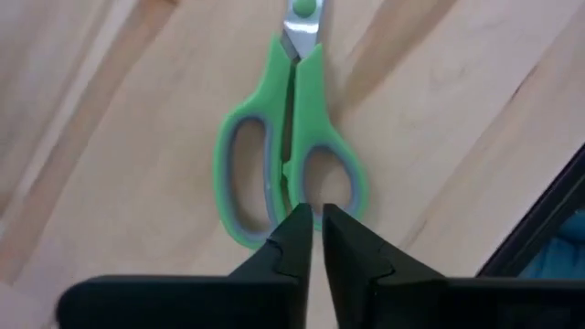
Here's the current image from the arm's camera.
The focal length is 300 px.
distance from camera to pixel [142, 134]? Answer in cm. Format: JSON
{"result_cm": 14.4}
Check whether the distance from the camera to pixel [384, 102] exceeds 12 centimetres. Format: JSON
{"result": true}
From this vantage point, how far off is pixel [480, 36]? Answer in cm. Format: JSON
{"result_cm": 15.0}
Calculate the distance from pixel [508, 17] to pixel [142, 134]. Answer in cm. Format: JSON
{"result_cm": 19.4}
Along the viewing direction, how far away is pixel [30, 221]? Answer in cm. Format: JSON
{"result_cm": 14.6}
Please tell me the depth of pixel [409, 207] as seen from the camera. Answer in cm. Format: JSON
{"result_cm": 16.4}
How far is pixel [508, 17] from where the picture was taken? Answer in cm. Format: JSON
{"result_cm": 15.0}
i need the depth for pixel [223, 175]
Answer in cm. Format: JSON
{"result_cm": 14.8}
